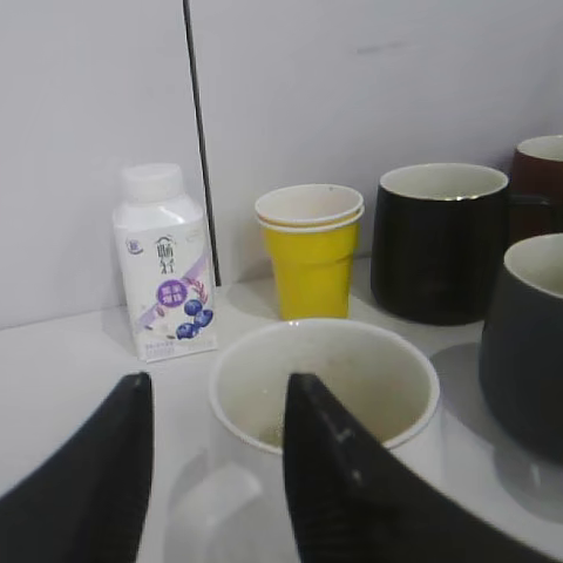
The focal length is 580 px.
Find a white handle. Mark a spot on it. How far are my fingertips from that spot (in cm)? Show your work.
Where the fingertips would meet: pixel (213, 413), depth ≈ 12.0 cm
White handle: pixel (232, 487), depth ≈ 18.3 cm
Ahead = object depth - fingertip depth = 18.3 - 12.0 = 6.3 cm
Right of the fingertips ≈ 0.7 cm
Down from the fingertips ≈ 4.0 cm
Distance = √(ahead² + right² + down²) = √(6.3² + 0.7² + 4.0²) = 7.5 cm
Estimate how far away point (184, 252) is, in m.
0.36
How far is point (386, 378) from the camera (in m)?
0.23
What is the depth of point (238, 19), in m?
0.41
